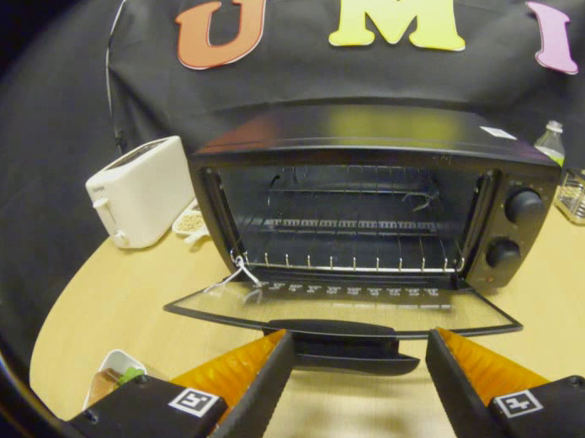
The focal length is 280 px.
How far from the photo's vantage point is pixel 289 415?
182mm

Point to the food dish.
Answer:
(114, 374)

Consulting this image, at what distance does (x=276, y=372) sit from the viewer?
0.111m

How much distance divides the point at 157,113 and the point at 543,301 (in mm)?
985

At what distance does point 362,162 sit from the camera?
19.3 cm

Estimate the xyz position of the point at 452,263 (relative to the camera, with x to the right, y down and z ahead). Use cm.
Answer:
(16.5, 5.3, 24.9)

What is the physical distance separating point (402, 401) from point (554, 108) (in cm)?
87.7

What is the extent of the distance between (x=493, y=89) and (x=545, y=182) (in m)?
0.560

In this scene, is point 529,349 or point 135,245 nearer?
point 529,349

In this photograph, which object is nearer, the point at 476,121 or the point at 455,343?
the point at 455,343

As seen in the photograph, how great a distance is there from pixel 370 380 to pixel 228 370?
165 mm

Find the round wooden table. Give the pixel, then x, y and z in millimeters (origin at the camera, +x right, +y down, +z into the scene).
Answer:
(577, 319), at (318, 133, 166)

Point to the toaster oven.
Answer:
(374, 193)

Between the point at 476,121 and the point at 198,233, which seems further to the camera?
the point at 198,233

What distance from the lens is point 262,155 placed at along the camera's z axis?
21.1 centimetres

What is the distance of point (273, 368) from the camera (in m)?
0.109

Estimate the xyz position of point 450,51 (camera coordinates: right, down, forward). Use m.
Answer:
(0.344, -0.495, 0.477)

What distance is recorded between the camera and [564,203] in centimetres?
33.5

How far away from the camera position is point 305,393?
0.201 metres

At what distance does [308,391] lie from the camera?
0.202 meters
